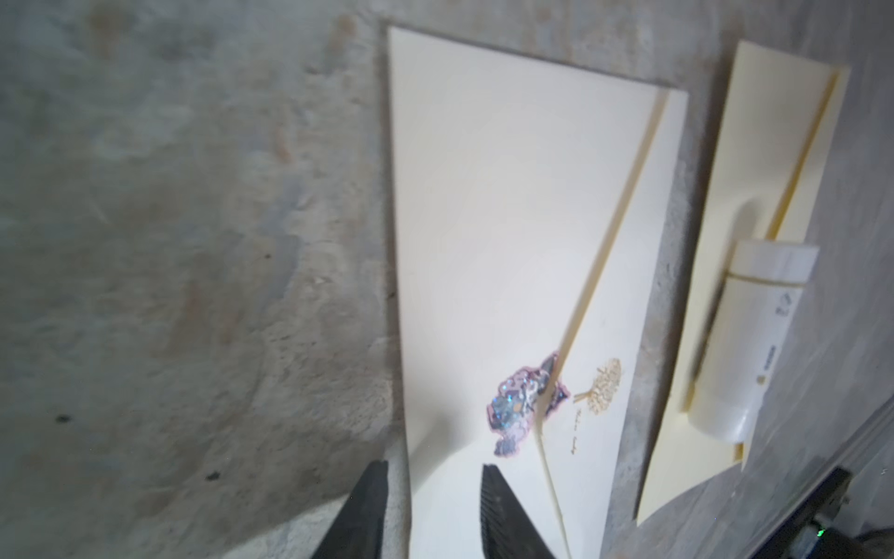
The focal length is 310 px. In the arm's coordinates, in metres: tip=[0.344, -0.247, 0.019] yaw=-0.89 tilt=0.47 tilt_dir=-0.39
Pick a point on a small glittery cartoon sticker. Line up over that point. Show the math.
Small glittery cartoon sticker: pixel (510, 410)
Spot straight below the gripper: (417, 456)
Offset right in the picture ≈ 0.037 m
Offset up in the picture ≈ 0.006 m
Picture right, in the arm's axes = (cos(yaw), sin(yaw)) = (cos(-0.89), sin(-0.89)) = (0.629, -0.777)
Picture up, in the arm's axes = (-sin(yaw), cos(yaw)) = (0.777, 0.629)
Move = offset right × picture right + offset up × picture up = 0.037 × (0.629, -0.777) + 0.006 × (0.777, 0.629) = (0.028, -0.025) m
New position = tip + move = (0.344, -0.247) + (0.028, -0.025) = (0.372, -0.272) m
Distance to move = √(0.028² + (-0.025)²) = 0.038 m
Lined up before the move (within 0.02 m)? 0.038 ≥ 0.02, so no
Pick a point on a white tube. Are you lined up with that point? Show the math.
White tube: pixel (771, 269)
Spot straight below the gripper: (417, 456)
Offset right in the picture ≈ 0.155 m
Offset up in the picture ≈ 0.052 m
Picture right, in the arm's axes = (cos(yaw), sin(yaw)) = (cos(-0.89), sin(-0.89)) = (0.629, -0.777)
Picture up, in the arm's axes = (-sin(yaw), cos(yaw)) = (0.777, 0.629)
Move = offset right × picture right + offset up × picture up = 0.155 × (0.629, -0.777) + 0.052 × (0.777, 0.629) = (0.138, -0.088) m
New position = tip + move = (0.344, -0.247) + (0.138, -0.088) = (0.482, -0.335) m
Distance to move = √(0.138² + (-0.088)²) = 0.164 m
Lined up (within 0.02 m)? 0.164 ≥ 0.02, so no
